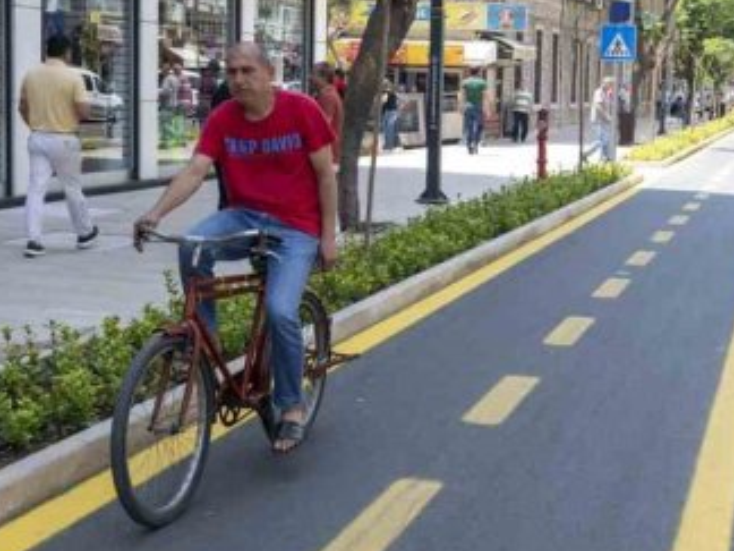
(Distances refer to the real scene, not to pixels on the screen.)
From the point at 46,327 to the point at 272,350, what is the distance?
3.18 metres

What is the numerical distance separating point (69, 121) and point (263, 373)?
6.68m

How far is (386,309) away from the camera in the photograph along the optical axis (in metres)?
9.83

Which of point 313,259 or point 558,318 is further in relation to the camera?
point 558,318

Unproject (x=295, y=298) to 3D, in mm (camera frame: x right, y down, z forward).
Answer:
(-294, 92, 5998)

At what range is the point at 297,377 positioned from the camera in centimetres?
613

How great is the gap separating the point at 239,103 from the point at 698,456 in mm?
2576

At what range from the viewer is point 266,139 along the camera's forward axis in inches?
242

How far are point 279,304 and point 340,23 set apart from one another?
30104 millimetres

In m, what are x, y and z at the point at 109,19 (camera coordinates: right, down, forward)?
(-3.31, -3.34, 18.48)

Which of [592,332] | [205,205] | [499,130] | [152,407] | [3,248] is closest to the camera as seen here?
[152,407]

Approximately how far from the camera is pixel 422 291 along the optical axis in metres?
10.8

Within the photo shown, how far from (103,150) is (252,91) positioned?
1321cm

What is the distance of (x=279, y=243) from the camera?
610cm

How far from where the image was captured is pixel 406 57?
3571 centimetres

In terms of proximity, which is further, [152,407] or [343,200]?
[343,200]

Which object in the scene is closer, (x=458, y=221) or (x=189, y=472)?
(x=189, y=472)

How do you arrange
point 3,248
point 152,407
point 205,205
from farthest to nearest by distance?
point 205,205 > point 3,248 > point 152,407

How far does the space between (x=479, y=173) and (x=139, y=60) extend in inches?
308

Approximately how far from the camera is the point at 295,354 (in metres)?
6.10

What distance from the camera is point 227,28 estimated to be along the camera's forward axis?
2169 cm

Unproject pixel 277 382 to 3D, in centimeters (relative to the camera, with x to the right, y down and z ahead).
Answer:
(-38, 46, 614)

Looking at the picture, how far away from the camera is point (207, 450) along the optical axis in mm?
5772
